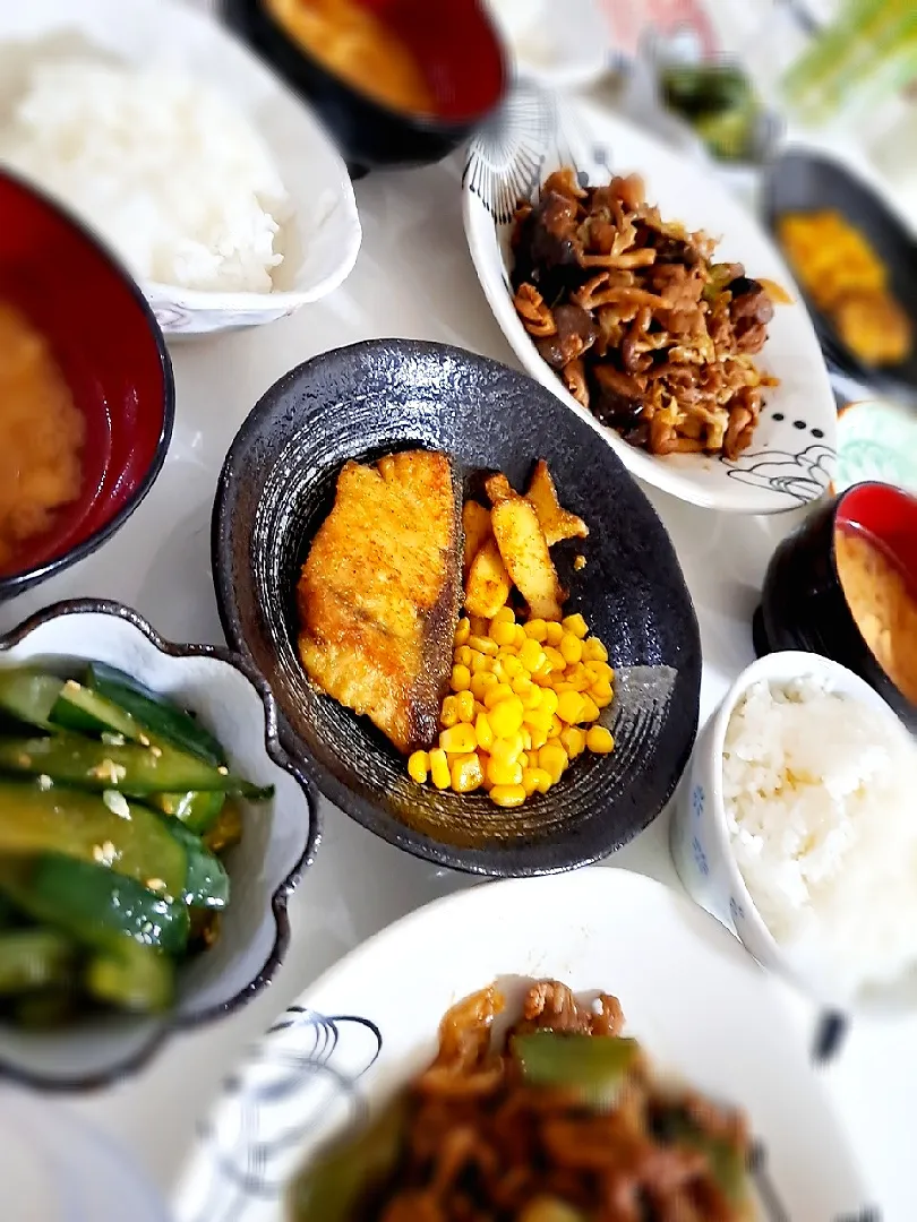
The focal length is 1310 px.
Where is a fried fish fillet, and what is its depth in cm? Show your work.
Location: (385, 594)
Endpoints: (395, 455), (395, 746)
Size in the image = 746 - 455 = 291 px
Real size ~ 10.7 cm
Depth = focal length * real size / size in the image = 1310 * 10.7 / 291 = 48.2 cm
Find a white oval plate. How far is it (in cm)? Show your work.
Location: (697, 204)
Endpoints: (506, 105), (822, 493)
Size in the image = sqrt((822 - 506)**2 + (493 - 105)**2) = 500 px
Real size ~ 22.2 cm
Depth = focal length * real size / size in the image = 1310 * 22.2 / 500 = 58.2 cm
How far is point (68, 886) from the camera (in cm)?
33.7
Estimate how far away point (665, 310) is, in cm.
57.5
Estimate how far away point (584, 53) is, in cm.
39.9
